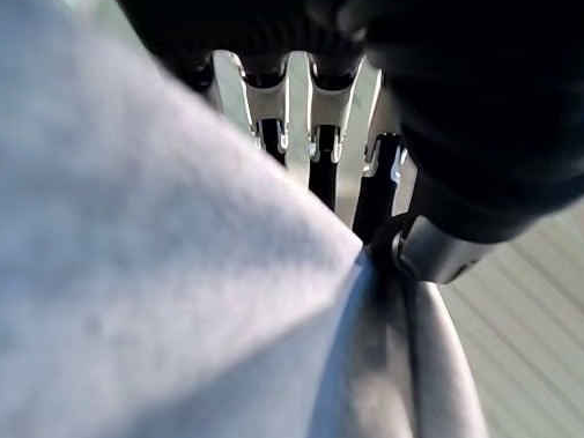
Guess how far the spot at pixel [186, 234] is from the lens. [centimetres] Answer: 9.4 centimetres
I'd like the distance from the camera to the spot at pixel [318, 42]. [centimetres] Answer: 8.1 centimetres
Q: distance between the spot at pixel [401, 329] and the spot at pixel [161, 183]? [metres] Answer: 0.078 metres
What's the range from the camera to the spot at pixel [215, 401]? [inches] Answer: 3.0 inches
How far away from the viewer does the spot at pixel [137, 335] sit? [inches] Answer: 3.0 inches
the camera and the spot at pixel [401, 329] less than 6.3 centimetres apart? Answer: no
